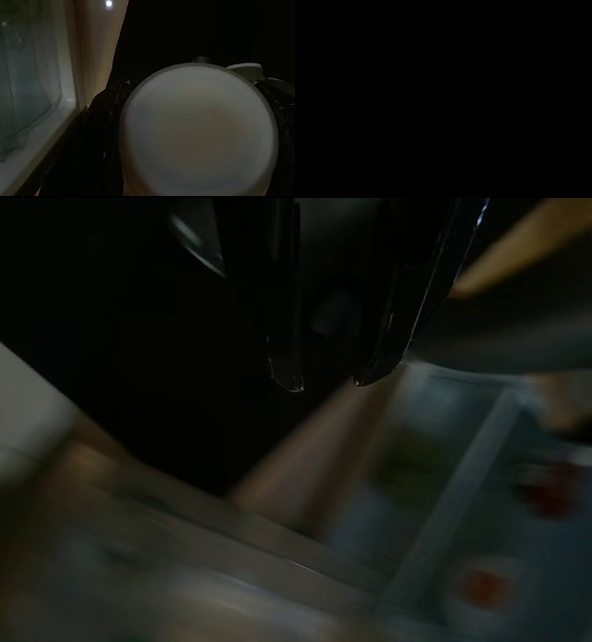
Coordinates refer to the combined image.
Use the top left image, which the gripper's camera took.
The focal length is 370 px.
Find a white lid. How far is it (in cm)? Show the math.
Location: (198, 137)
Endpoints: (121, 134), (276, 134)
Apparent size = 276 − 121 = 155 px
True size ≈ 3.4 cm
Distance from the camera = focal length × true size / apparent size = 370 × 3.4 / 155 = 8.1 cm
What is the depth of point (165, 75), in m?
0.091
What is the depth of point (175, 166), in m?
0.078
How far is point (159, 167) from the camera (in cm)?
7.8
